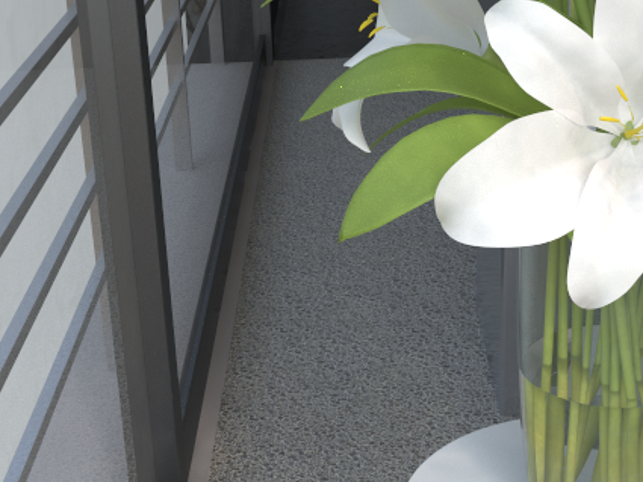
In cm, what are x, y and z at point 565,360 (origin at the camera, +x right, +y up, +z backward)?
(17, -8, -94)

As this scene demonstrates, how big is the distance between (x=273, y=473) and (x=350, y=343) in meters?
0.44

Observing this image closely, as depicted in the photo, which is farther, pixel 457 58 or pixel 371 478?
pixel 371 478

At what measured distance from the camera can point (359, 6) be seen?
4.22 metres

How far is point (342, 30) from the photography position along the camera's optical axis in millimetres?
4245

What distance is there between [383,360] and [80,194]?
25.0 inches

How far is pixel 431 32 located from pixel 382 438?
126 centimetres

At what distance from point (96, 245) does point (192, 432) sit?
0.52 meters

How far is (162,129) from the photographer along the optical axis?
2.72 meters

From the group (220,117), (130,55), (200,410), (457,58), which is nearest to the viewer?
(457,58)

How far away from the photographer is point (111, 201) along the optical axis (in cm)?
227

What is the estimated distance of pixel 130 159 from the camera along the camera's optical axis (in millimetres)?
1604

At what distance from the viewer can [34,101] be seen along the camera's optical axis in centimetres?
145

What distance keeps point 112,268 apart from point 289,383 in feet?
1.18

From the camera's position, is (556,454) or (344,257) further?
(344,257)

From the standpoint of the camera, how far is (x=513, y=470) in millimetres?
1109

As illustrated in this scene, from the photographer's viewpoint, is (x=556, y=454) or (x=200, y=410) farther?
(x=200, y=410)

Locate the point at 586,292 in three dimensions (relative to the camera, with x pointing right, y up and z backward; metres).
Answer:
(0.15, -0.03, -0.74)

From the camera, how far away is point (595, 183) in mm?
752

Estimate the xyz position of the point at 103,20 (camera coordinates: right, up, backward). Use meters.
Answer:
(-0.37, 0.38, -2.28)

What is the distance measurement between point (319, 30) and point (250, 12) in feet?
2.35

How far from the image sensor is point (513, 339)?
82.2 inches

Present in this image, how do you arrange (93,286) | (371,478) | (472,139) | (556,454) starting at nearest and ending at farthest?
(472,139) < (556,454) < (371,478) < (93,286)
